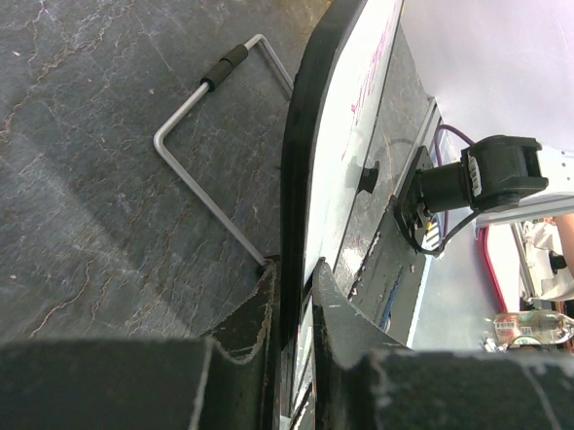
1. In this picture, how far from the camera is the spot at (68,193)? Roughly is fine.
about 17 cm
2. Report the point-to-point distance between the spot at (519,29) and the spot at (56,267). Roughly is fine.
about 74 cm
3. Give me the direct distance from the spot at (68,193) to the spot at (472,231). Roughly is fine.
about 80 cm
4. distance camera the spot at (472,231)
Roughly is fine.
about 80 cm
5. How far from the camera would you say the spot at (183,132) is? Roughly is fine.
about 23 cm
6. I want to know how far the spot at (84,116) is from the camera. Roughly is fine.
about 18 cm
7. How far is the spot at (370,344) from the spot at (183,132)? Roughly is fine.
about 18 cm
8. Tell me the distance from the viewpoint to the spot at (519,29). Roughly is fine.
about 62 cm
